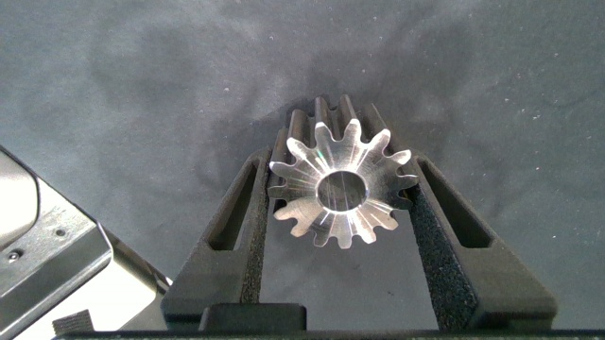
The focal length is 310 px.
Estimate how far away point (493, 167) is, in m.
0.148
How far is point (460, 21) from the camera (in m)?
0.116
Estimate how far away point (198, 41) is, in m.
0.124
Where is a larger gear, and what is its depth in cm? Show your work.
Position in the image: (341, 189)
Edge pixels: (299, 236), (385, 128)
Size in the image = √((385 − 299)² + (236 − 128)²) = 138 px
True size ≈ 4.7 cm
Distance = focal length × true size / size in the image = 310 × 4.7 / 138 = 10.6 cm
